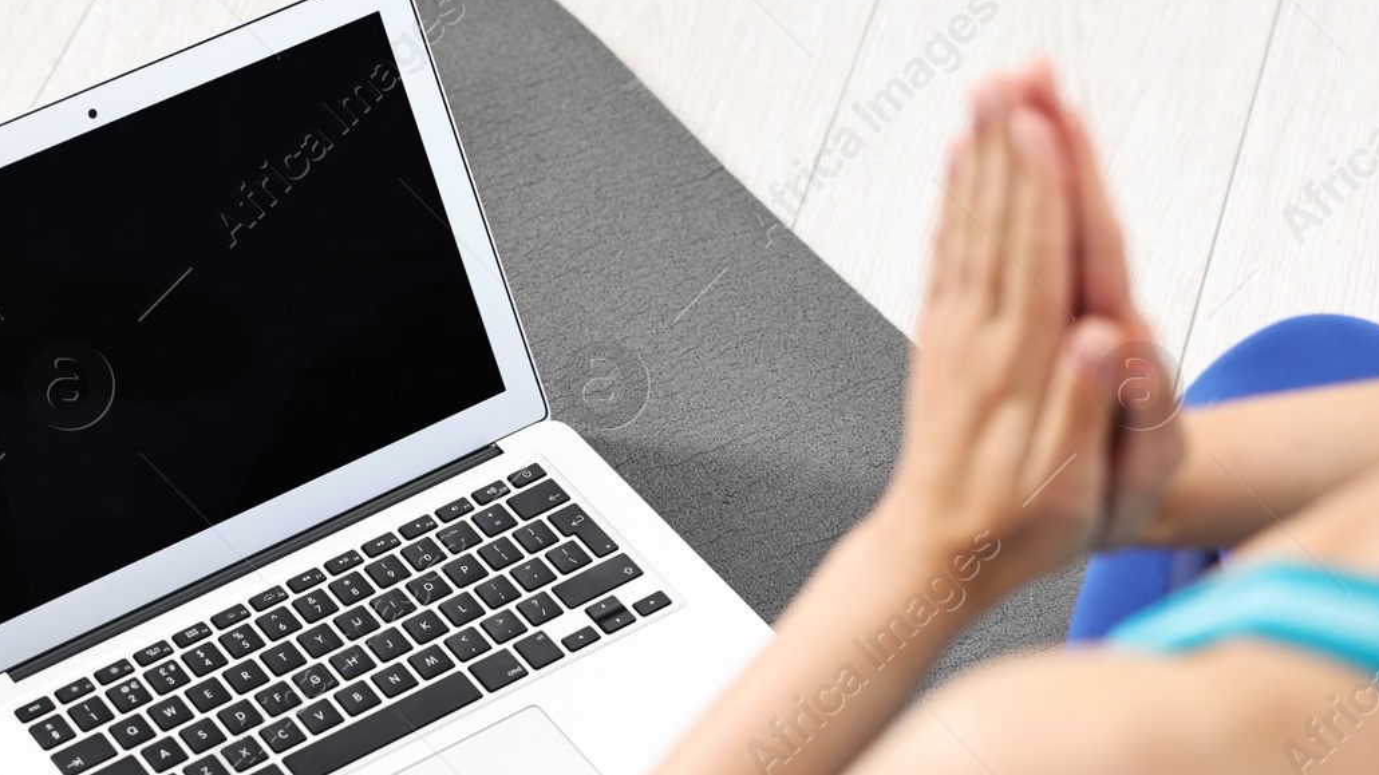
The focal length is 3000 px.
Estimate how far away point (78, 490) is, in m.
1.341
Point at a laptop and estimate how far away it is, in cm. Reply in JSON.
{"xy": [247, 510], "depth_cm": 138.2}
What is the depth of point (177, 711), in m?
1.346
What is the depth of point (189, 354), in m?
1.351
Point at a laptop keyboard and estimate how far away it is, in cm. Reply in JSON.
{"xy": [338, 664], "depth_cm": 136.2}
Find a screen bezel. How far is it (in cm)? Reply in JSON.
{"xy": [218, 536], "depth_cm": 138.0}
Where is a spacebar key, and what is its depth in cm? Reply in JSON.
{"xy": [383, 726], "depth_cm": 134.6}
